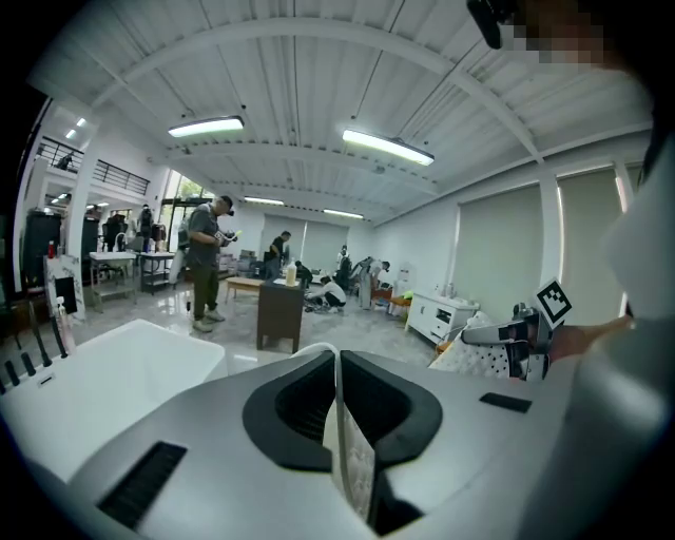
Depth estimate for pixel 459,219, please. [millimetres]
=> About 2546 millimetres.
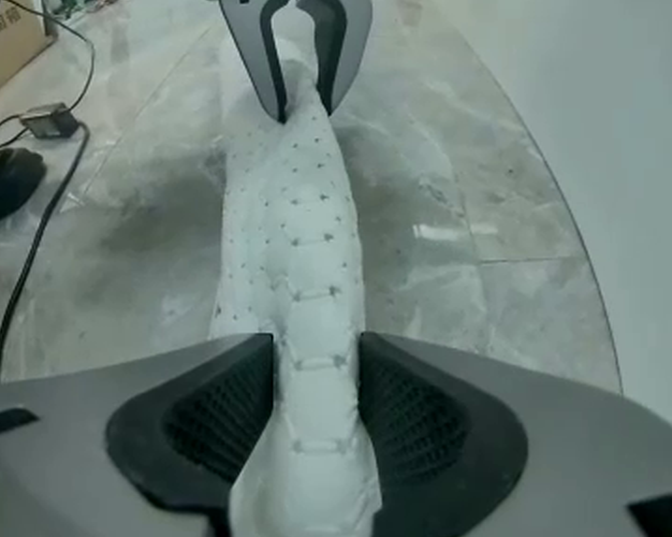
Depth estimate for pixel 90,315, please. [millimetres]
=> About 200 millimetres.
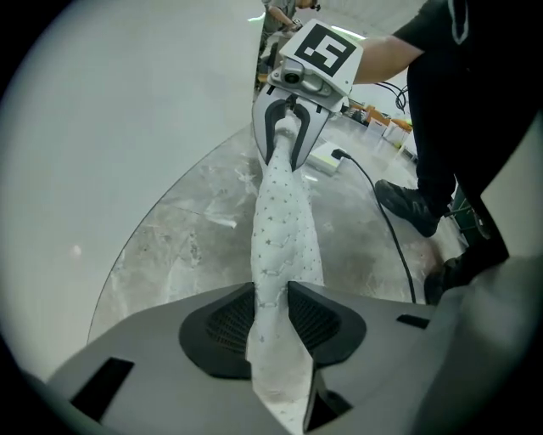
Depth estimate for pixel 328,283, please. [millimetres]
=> About 173 millimetres.
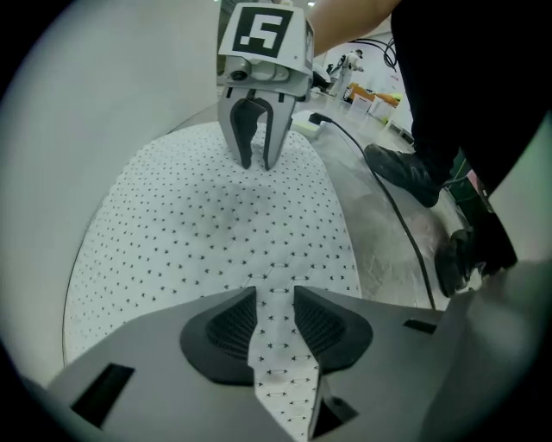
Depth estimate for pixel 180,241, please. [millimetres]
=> About 112 millimetres.
